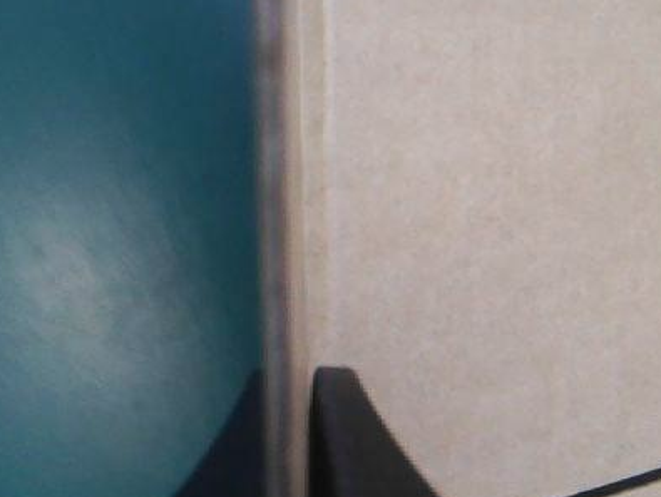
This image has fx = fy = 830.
please estimate depth for the surface at x=44, y=330
(a) 0.254 m
(b) 0.404 m
Answer:
(a)
Where along the depth axis is the surface at x=124, y=106, counting from the camera?
(a) 0.900 m
(b) 0.462 m
(c) 0.238 m
Answer:
(c)
Compute the depth of the surface at x=12, y=146 in camera coordinates.
(a) 0.114 m
(b) 0.511 m
(c) 0.054 m
(d) 0.241 m
Answer:
(d)
How far off is the surface at x=206, y=243 from the surface at x=186, y=124?
(a) 0.060 m
(b) 0.166 m
(c) 0.100 m
(d) 0.036 m
Answer:
(d)
